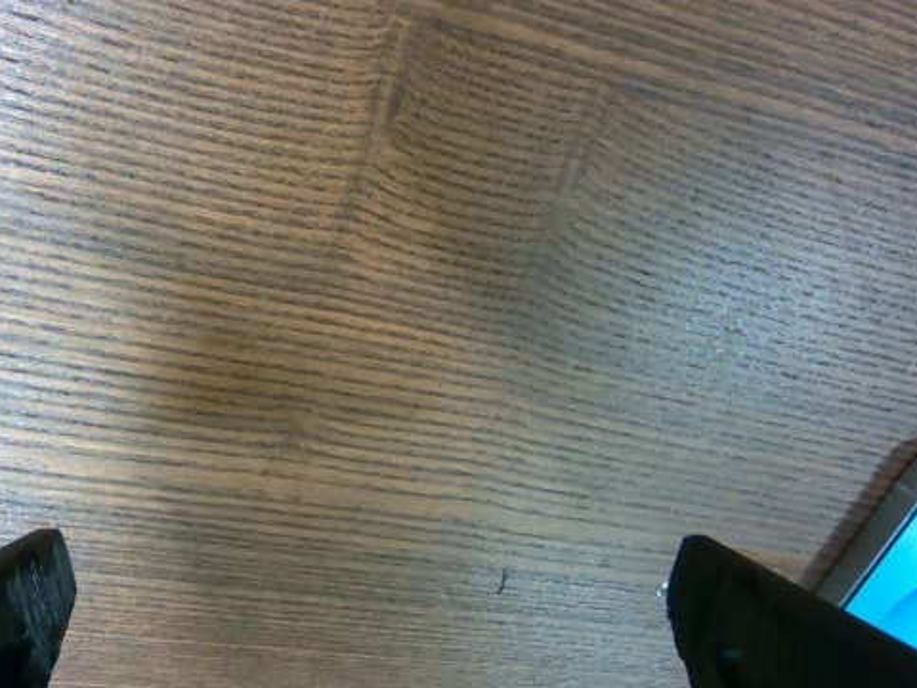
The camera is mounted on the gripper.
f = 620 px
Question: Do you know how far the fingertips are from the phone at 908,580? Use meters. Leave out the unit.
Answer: 0.149

